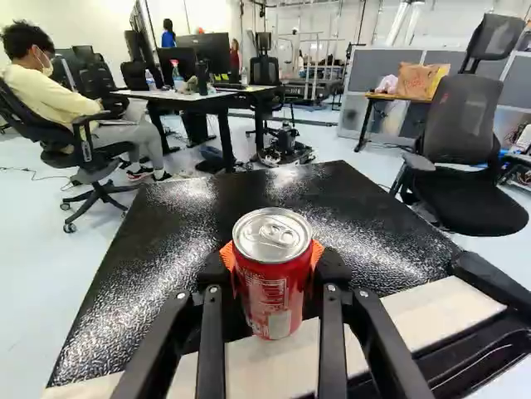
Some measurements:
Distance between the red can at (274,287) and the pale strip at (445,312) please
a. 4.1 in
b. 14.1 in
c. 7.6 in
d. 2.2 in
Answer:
c. 7.6 in
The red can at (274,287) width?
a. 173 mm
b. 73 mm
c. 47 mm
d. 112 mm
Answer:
c. 47 mm
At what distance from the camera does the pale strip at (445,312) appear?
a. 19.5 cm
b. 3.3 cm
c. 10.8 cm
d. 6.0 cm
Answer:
a. 19.5 cm
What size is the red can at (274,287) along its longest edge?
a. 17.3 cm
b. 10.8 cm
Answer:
b. 10.8 cm
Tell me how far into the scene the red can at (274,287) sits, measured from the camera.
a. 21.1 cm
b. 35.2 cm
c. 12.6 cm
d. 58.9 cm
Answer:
c. 12.6 cm
